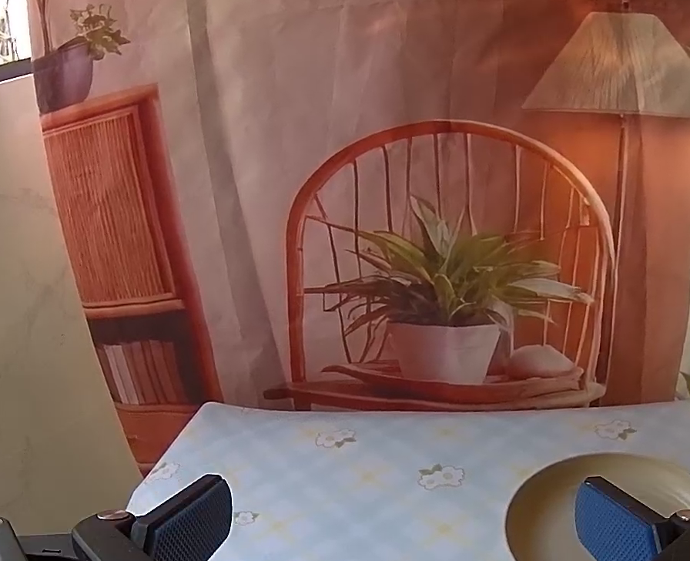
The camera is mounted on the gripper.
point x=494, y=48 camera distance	58.6 cm
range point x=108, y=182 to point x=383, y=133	36.4 cm
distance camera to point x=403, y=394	76.7 cm
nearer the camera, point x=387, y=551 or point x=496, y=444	Point x=387, y=551
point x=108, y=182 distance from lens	71.6 cm
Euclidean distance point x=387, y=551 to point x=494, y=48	52.2 cm
